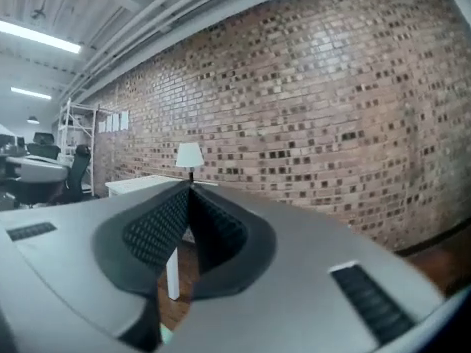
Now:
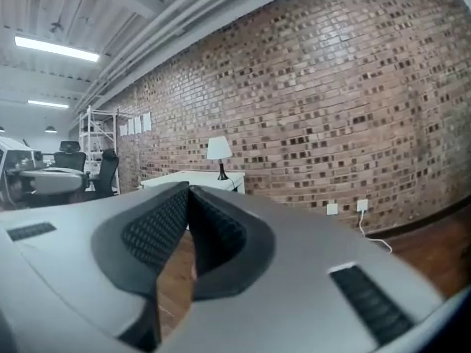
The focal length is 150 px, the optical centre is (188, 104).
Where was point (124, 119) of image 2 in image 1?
[104, 115]
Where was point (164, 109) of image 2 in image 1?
[142, 108]
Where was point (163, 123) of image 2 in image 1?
[140, 123]
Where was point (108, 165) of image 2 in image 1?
[80, 161]
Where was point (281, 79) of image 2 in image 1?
[265, 85]
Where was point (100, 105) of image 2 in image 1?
[83, 99]
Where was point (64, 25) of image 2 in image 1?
[48, 13]
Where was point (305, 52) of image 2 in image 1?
[294, 57]
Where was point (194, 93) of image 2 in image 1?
[173, 94]
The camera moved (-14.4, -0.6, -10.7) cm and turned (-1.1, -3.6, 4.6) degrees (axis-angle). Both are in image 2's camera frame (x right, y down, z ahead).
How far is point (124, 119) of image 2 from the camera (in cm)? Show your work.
Same point in image 1: (104, 115)
Lens distortion: too large to triangulate
Estimated depth ≈ 283.8 cm
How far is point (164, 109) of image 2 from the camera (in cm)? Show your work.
Same point in image 1: (142, 108)
Lens distortion: small
Without the rotation = (142, 108) rotated by (1.1, 3.6, -4.6) degrees = (152, 108)
Shift in x = 152 - 164 = -12 px
Pixels from centre = 152 - 188 = -36 px
Depth = (focal length · move right - pixels from centre · move ahead) / shift = (150 · (-14.4) - (-36) · (-10.7)) / (-12) = (-2160 - 385.2) / (-12) = -2545.2 / (-12) = 212.1 cm
